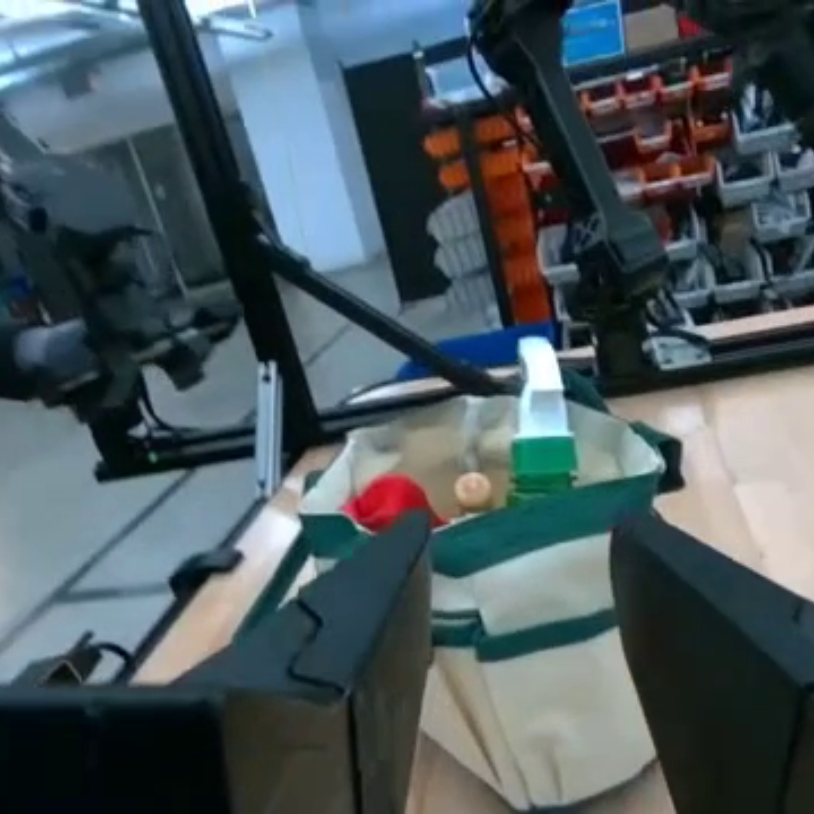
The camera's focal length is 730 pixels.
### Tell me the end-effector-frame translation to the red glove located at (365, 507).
left by 0.049 metres, down by 0.106 metres, forward by 0.207 metres

